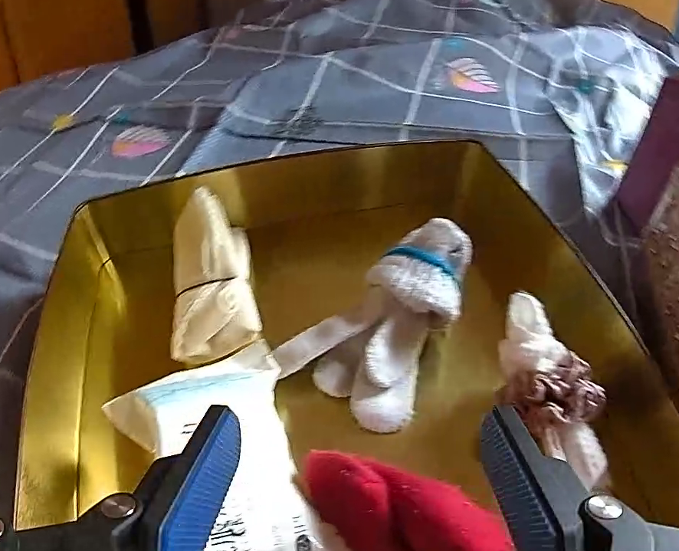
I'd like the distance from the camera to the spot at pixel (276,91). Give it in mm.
449 mm.
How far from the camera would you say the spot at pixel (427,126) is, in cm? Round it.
40 cm.
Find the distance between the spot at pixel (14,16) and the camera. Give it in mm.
638 mm.
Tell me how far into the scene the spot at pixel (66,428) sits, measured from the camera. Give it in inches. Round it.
8 in.
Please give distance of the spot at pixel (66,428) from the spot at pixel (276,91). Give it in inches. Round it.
15 in.
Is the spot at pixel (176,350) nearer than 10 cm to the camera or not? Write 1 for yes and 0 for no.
0
